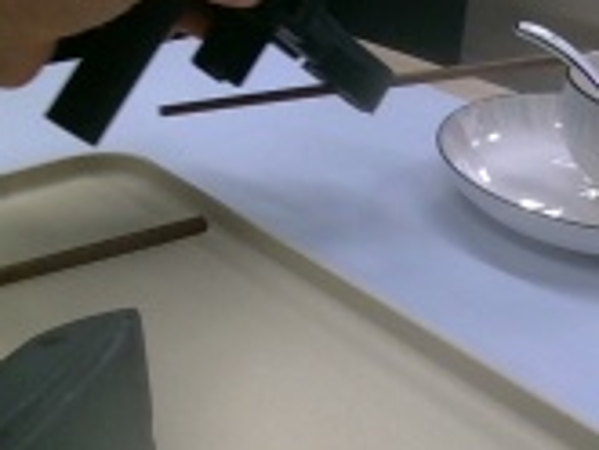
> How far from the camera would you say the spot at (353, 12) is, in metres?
about 1.262 m
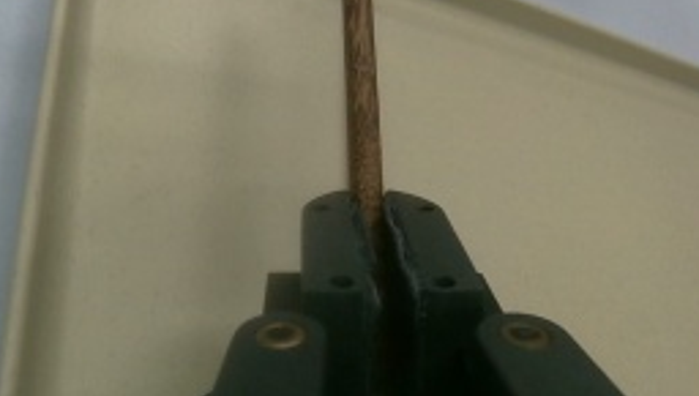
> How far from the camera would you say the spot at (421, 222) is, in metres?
about 0.097 m
